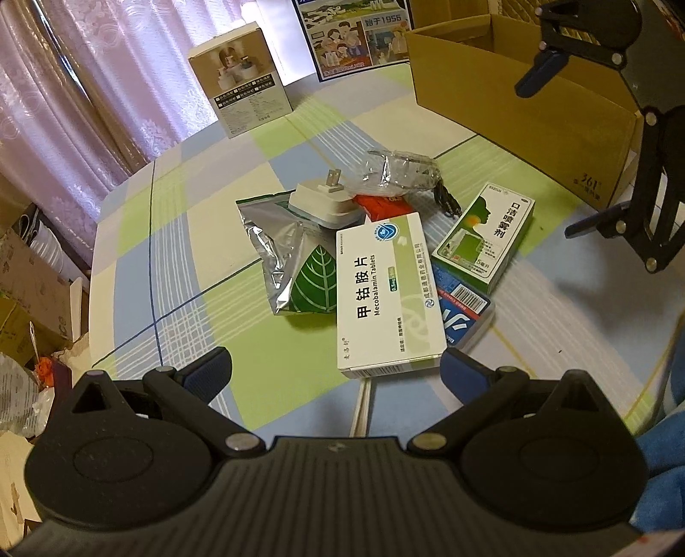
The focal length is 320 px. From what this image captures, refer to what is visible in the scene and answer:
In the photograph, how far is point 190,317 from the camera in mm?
323

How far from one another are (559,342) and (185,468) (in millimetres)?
266

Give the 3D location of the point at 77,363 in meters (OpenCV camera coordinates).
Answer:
(-0.771, 0.270, 0.687)

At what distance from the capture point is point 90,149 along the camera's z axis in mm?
1021

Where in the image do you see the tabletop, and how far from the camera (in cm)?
[180, 240], 40.3 cm

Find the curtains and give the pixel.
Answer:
(85,86)

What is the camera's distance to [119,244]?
445 millimetres

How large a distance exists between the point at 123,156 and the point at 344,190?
4.431 ft

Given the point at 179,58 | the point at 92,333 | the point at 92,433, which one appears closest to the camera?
the point at 92,433

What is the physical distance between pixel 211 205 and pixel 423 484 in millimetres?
450

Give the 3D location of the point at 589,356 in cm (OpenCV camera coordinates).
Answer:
(20.6, 6.8, 19.3)

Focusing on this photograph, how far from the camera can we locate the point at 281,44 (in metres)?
1.130

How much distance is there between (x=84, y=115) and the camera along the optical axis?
2.979 feet

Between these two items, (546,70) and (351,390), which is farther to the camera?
(351,390)

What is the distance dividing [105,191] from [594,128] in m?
1.670

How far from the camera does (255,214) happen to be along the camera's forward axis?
329 millimetres

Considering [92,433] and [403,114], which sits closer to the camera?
[92,433]

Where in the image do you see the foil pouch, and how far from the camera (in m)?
(278, 253), 0.296 m

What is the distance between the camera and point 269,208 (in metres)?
0.329

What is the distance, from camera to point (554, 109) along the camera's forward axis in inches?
9.37
